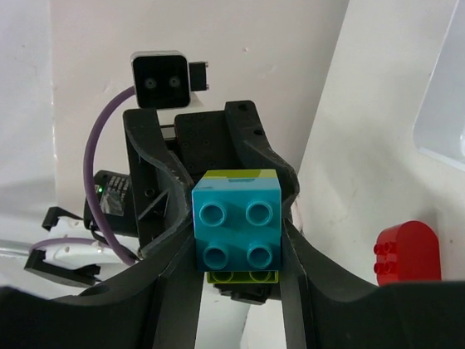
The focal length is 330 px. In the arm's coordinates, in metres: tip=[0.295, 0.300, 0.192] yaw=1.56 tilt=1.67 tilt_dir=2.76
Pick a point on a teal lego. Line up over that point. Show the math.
Teal lego: pixel (237, 203)
Going straight down, the gripper lands at: (242, 225)
Gap right in the picture ~ 0.024 m
Gap up in the picture ~ -0.022 m (measured in the arm's xy plane; from this camera angle, the point appears above the landing spot)
Picture right, in the arm's axes = (cos(yaw), sin(yaw)) = (cos(1.56), sin(1.56)) = (0.011, 1.000)
Picture up, in the arm's axes = (-sin(yaw), cos(yaw)) = (-1.000, 0.011)
Move = gap right * picture right + gap up * picture up = 0.024 * (0.011, 1.000) + (-0.022) * (-1.000, 0.011) = (0.022, 0.024) m
New position = tip + move = (0.295, 0.300) + (0.022, 0.024) = (0.317, 0.324) m
Length of the move = sqrt(0.022**2 + 0.024**2) = 0.033 m
Already lined up (within 0.02 m)? 0.033 >= 0.02, so no
